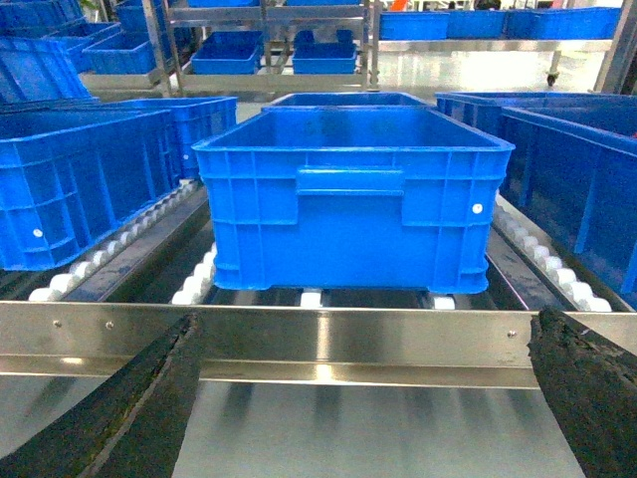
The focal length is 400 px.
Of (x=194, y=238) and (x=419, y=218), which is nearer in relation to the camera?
(x=419, y=218)

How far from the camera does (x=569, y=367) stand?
9.2 cm

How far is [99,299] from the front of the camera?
16.00 inches

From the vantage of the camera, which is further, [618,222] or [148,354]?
[618,222]

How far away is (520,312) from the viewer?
376 millimetres

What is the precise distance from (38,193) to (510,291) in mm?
548

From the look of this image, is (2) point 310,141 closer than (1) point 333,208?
No

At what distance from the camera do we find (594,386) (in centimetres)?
8.4

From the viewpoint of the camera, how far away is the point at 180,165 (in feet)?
2.844

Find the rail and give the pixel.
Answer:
[328, 334]

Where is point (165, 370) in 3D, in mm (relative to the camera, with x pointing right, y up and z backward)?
(-32, -25, -78)

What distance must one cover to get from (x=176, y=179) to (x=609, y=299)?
0.779 metres

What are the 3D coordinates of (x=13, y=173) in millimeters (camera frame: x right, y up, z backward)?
(-353, 81, -438)

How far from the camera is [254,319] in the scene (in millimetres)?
382

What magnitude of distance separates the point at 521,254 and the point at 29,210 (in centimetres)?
64.1

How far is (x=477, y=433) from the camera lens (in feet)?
2.119

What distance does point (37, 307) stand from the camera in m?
0.396

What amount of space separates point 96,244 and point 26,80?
0.704 metres
